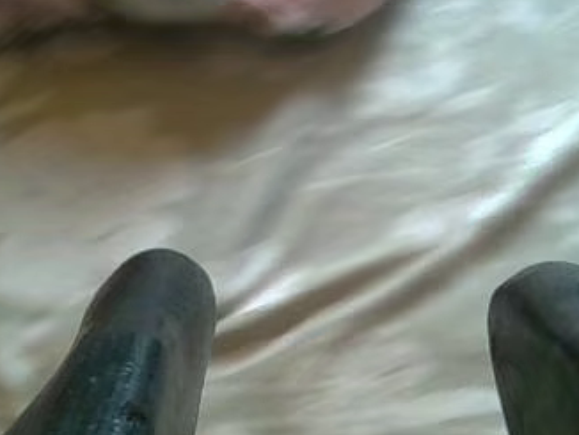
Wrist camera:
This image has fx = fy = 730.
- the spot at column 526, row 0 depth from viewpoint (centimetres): 45.7
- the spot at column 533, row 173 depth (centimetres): 38.6
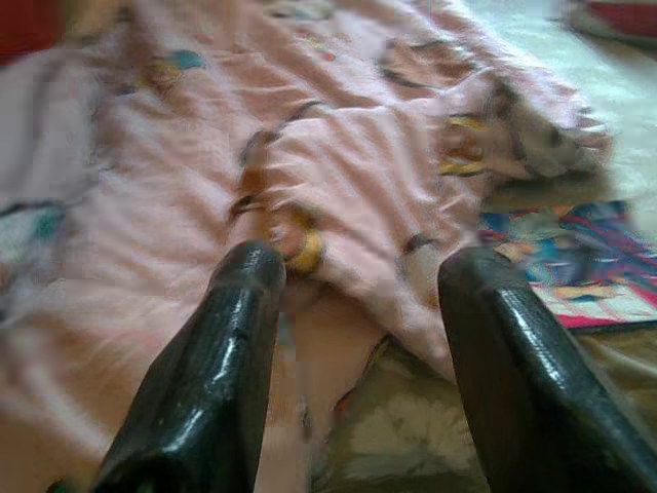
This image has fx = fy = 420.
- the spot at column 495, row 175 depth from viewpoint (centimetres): 45.2
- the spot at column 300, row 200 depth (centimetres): 30.8
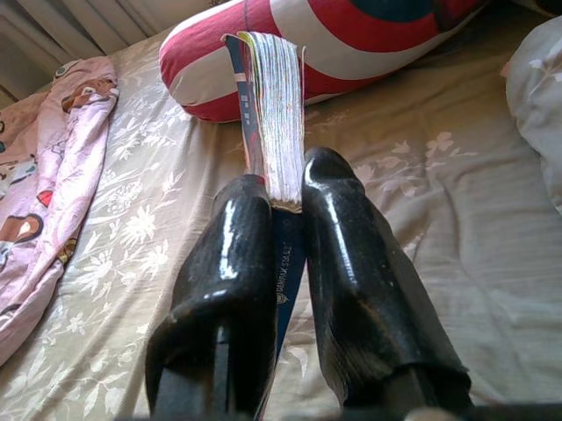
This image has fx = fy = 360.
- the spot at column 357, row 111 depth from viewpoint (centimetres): 58.5
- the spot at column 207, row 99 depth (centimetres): 64.7
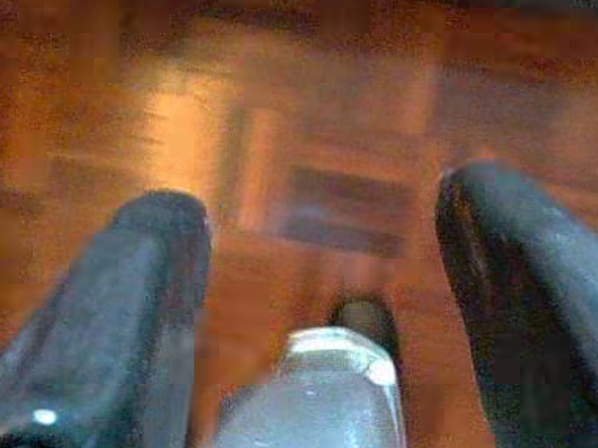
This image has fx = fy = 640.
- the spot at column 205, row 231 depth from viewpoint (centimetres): 9.6
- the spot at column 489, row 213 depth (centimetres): 7.7
